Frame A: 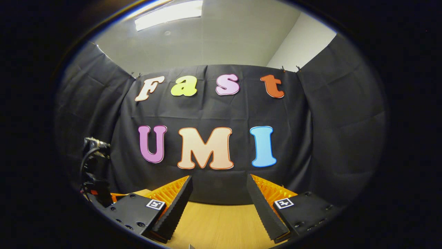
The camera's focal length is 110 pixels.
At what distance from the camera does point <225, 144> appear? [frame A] About 0.712 m.
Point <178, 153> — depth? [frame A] 0.689 m from the camera.
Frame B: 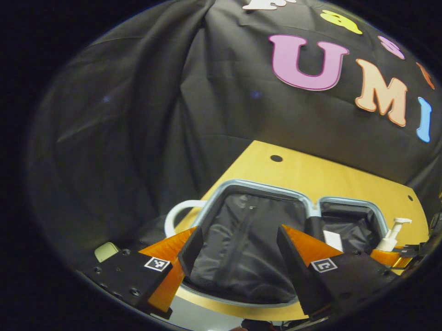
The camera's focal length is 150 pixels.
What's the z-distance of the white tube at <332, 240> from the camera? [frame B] Depth: 0.221 m.
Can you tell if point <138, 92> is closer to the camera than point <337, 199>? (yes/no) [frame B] No
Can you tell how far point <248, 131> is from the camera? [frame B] Looks like 0.692 m.
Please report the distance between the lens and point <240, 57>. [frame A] 1.869 m.
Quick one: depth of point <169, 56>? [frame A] 1.763 m from the camera.
